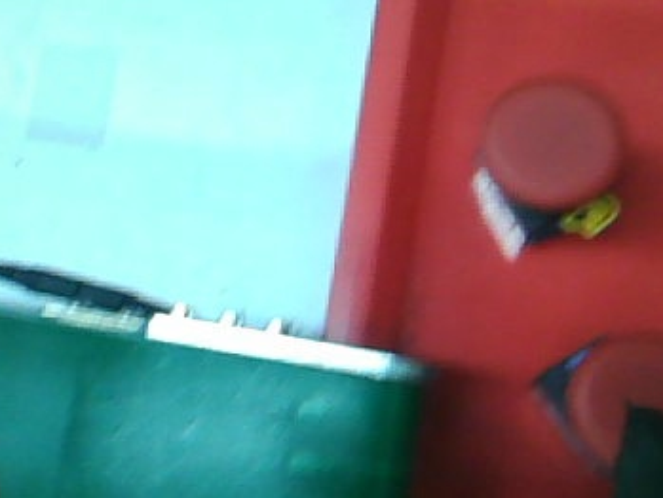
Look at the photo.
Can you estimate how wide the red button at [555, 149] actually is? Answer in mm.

I'd say 35 millimeters.

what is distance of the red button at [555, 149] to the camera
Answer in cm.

24.6 centimeters.

